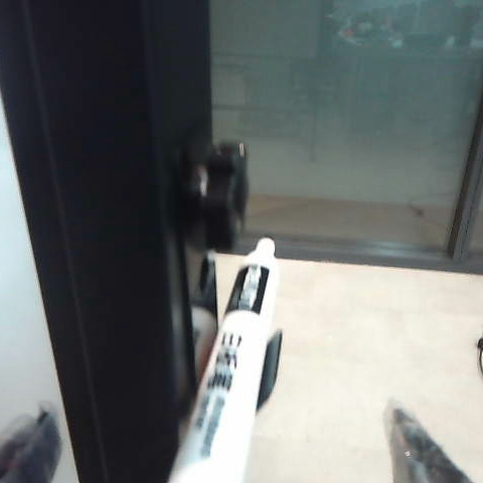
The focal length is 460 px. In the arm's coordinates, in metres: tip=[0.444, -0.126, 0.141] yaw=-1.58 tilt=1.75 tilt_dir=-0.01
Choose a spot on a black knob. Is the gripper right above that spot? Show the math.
Black knob: at (217, 192)
Where the gripper would land: (222, 430)
Gap right in the image ≈ -0.002 m
Gap up in the image ≈ 0.010 m
Image right, in the arm's axes = (cos(yaw), sin(yaw)) = (cos(-1.58), sin(-1.58)) = (-0.009, -1.000)
Image up, in the arm's axes = (-sin(yaw), cos(yaw)) = (1.000, -0.009)
Move = gap right × image right + gap up × image up = -0.002 × (-0.009, -1.000) + 0.010 × (1.000, -0.009) = (0.010, 0.002) m
Goal = tip + move = (0.444, -0.126) + (0.010, 0.002) = (0.454, -0.124) m
Length of the move = √(0.010² + 0.002²) = 0.010 m
Lined up (within 0.02 m)? 0.010 < 0.02, so yes
